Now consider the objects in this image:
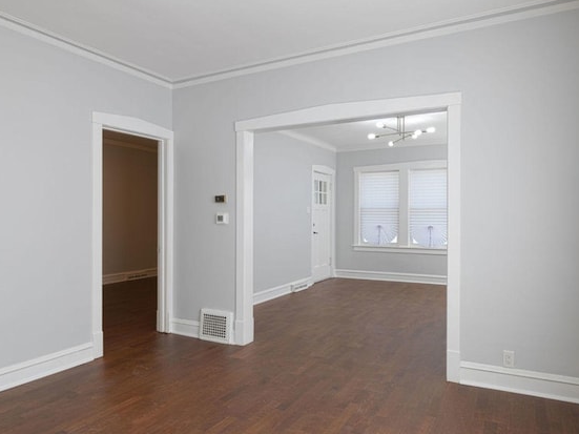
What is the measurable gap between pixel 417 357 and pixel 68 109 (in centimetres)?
386

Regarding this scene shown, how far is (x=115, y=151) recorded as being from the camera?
8.41m

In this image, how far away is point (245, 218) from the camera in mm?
4344

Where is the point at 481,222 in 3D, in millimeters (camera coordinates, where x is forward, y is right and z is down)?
(3159, 1487, 41)

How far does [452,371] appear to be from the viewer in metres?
3.25

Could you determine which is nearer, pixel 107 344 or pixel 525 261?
pixel 525 261

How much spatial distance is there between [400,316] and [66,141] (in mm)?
4247

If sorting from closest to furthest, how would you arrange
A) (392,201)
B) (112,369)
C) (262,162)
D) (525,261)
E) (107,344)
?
(525,261) < (112,369) < (107,344) < (262,162) < (392,201)

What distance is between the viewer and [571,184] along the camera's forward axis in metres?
2.86

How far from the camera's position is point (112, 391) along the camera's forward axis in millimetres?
3217

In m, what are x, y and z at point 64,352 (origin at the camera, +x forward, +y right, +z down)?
(3.70, -1.94, 1.18)

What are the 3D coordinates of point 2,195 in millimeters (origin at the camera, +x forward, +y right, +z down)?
(3279, -2186, -161)

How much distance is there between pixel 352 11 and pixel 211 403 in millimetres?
3039

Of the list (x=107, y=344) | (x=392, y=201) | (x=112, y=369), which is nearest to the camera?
(x=112, y=369)

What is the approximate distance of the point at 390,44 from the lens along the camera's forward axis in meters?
3.52

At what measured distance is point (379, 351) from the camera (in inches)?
158

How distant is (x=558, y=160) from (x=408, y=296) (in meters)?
4.15

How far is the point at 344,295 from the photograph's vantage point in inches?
270

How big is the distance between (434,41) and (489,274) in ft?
6.30

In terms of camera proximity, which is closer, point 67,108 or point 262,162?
point 67,108

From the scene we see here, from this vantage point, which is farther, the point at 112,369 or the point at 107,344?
the point at 107,344

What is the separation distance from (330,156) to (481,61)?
559cm

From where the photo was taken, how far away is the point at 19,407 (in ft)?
9.79
